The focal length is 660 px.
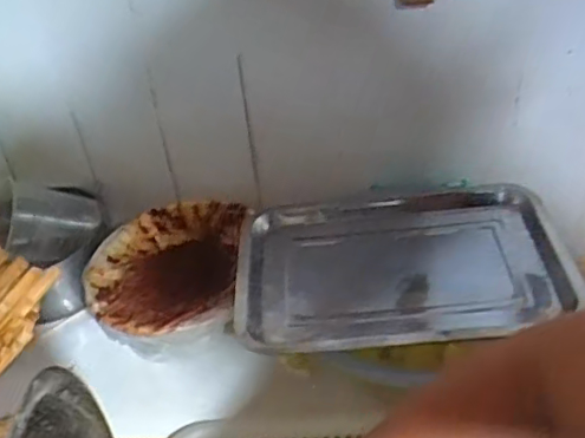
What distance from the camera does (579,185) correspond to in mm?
772

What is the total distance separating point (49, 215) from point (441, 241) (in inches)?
16.74

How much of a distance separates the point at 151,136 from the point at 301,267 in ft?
0.85

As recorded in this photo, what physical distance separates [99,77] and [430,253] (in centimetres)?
39.6

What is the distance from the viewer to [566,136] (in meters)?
0.73

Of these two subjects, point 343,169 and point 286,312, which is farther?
point 343,169

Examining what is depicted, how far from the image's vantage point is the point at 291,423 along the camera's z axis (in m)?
0.61

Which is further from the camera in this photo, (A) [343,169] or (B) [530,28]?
(A) [343,169]

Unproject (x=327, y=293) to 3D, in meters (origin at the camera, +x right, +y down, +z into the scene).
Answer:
(0.033, 0.070, 0.627)

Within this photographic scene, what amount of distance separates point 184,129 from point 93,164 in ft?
0.44

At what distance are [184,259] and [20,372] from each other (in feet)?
0.71

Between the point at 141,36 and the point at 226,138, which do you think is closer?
the point at 141,36

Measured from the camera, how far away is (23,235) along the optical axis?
739 mm

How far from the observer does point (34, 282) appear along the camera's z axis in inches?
12.83

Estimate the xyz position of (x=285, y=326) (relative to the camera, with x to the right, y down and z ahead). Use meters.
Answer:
(-0.006, 0.097, 0.600)

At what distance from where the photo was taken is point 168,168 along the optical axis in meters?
0.81

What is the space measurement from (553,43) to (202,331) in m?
0.45

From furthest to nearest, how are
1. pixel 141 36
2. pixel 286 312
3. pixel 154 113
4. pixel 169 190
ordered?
1. pixel 169 190
2. pixel 154 113
3. pixel 141 36
4. pixel 286 312

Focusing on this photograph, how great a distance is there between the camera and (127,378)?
0.72 metres

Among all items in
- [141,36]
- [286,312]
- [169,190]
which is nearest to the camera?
[286,312]

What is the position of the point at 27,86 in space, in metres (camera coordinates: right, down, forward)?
(-0.292, -0.146, 0.734)

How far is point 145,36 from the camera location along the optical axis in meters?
0.68

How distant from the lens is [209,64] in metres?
0.70
